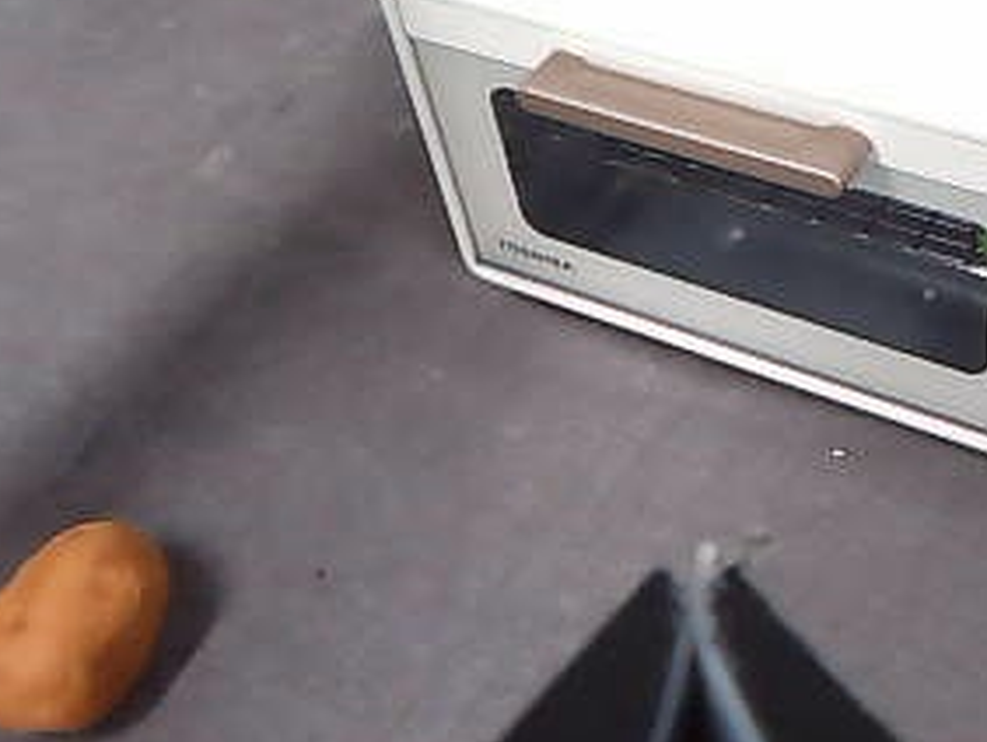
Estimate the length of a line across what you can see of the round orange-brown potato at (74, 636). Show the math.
Real size ≈ 6.3 cm
Edges: (15, 577), (129, 691)
Size in the image = √((129 - 15)² + (691 - 577)²) = 161 px
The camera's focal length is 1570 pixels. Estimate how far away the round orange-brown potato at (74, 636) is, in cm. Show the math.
Distance from the camera = focal length · real size / size in the image = 1570 · 6.3 / 161 = 61.4 cm
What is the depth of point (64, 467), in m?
0.73
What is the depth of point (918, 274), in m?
0.60
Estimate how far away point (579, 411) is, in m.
0.72
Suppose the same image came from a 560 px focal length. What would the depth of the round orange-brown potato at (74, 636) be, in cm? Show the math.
Distance from the camera = focal length · real size / size in the image = 560 · 6.3 / 161 = 21.9 cm
